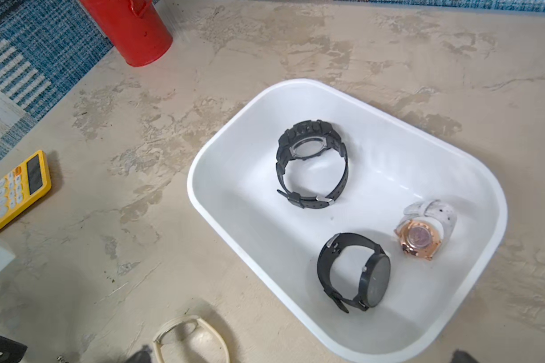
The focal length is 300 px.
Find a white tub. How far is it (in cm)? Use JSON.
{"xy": [405, 167], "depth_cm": 28.1}
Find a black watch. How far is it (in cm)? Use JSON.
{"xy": [310, 137], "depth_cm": 30.3}
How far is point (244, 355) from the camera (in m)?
0.260
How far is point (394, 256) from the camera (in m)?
0.268
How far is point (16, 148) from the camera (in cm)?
49.8
